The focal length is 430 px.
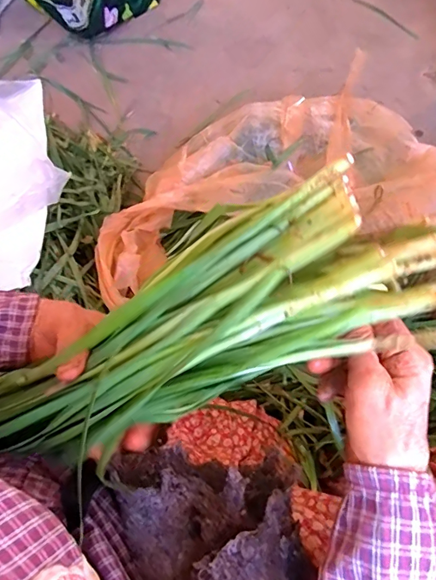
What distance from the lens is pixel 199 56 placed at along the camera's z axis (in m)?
1.124

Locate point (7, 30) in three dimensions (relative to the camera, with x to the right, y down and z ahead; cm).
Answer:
(-53.8, -66.3, 122.4)

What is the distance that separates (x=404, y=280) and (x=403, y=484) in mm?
532

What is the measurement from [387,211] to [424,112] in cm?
57.6

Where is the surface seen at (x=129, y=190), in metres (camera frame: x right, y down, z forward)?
(-0.183, -0.203, 0.943)

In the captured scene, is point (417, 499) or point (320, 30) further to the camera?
point (320, 30)

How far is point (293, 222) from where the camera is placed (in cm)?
22.4

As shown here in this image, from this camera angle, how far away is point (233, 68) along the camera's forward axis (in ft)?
3.522

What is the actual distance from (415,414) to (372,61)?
1.048 meters

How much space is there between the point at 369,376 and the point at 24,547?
0.701 ft

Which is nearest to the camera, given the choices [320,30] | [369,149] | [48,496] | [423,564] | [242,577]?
[423,564]

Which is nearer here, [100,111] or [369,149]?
[369,149]

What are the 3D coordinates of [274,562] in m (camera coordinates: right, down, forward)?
(0.040, 0.193, 0.283)

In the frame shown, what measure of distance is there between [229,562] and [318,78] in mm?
1085

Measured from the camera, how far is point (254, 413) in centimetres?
59.1

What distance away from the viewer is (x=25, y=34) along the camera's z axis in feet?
3.982

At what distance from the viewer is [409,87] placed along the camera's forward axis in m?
1.055

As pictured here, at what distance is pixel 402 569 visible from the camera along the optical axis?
0.680ft

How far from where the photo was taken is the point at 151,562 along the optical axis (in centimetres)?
30.7

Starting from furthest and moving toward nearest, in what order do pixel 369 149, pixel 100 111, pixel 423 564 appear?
pixel 100 111 > pixel 369 149 > pixel 423 564

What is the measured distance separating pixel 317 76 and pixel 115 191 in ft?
1.876

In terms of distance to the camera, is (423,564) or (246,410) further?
(246,410)

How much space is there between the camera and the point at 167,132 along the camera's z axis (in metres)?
1.016
